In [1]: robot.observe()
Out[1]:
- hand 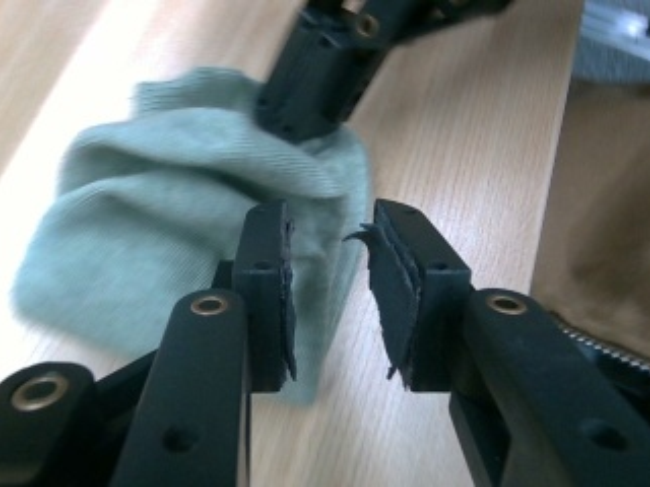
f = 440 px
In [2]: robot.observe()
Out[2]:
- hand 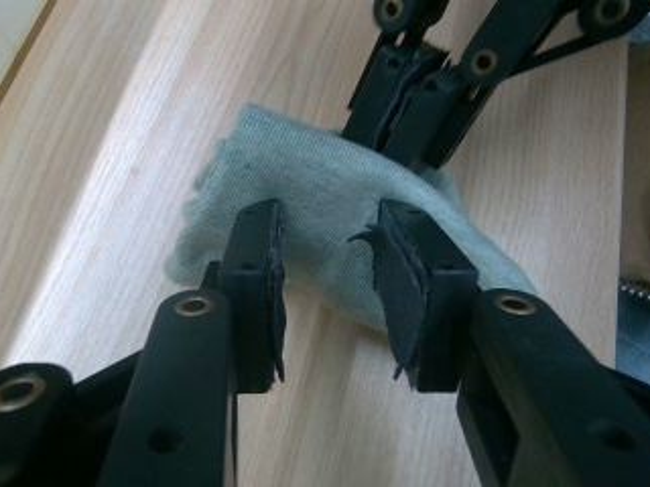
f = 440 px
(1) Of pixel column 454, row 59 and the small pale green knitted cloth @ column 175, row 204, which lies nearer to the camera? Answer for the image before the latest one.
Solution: the small pale green knitted cloth @ column 175, row 204
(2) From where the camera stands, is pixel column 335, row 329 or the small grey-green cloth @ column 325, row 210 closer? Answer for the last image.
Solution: the small grey-green cloth @ column 325, row 210
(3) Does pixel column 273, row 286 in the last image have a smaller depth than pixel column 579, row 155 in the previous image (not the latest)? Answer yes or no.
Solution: yes
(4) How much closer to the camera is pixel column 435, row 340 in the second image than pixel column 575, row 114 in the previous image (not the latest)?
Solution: 11.3cm
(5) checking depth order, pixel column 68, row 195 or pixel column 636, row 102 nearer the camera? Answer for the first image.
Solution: pixel column 68, row 195
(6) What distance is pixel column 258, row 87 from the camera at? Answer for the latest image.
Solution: approximately 15.8cm
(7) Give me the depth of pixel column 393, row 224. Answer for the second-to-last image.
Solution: approximately 9.6cm
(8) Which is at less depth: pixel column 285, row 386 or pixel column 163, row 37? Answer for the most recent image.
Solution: pixel column 285, row 386
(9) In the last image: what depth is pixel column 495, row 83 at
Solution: approximately 9.6cm
